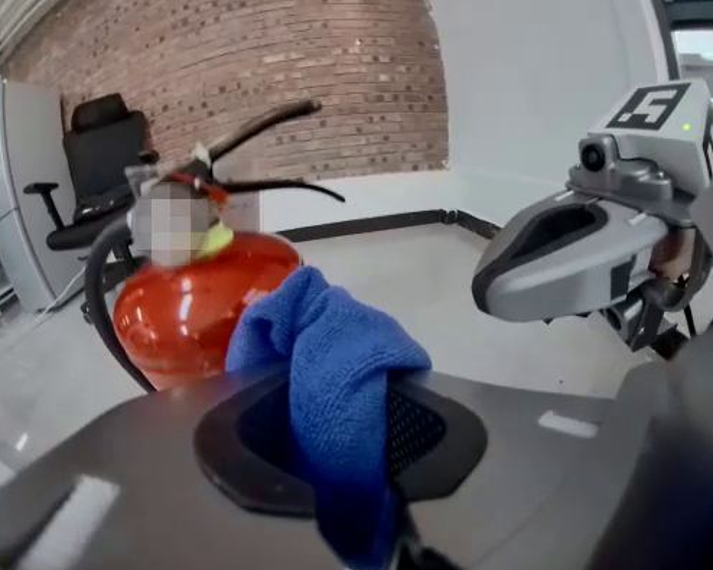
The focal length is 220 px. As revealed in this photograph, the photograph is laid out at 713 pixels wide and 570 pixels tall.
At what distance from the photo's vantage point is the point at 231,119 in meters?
0.853

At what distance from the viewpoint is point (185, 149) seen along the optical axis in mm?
866

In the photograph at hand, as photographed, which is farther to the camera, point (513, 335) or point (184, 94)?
point (184, 94)

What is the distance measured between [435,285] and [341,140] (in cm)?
92.5

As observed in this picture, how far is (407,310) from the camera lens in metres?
0.687

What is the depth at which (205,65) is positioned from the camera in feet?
2.103

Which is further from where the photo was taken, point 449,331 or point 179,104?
point 179,104

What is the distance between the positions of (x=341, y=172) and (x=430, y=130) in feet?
2.059

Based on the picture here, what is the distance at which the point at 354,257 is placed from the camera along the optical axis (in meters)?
1.034

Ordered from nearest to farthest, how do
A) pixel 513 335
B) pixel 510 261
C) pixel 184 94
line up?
1. pixel 510 261
2. pixel 513 335
3. pixel 184 94

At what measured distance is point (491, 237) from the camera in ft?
3.477

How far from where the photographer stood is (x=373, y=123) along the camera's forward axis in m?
1.032

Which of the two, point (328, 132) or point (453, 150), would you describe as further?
point (453, 150)

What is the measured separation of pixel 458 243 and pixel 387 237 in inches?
15.18

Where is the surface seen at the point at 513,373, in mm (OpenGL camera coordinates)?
(377, -221, -469)

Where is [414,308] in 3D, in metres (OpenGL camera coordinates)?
(0.186, -0.075, -0.696)

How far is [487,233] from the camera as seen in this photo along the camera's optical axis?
3.566 feet

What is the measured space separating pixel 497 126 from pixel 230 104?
1.397m

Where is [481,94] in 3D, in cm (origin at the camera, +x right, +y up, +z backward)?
(66.9, 92.3, -77.8)

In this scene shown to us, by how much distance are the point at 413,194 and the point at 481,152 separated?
18.18 inches

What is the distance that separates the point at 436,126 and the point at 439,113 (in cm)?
8.6

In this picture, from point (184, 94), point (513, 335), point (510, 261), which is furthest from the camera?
point (184, 94)

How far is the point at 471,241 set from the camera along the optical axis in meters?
1.092
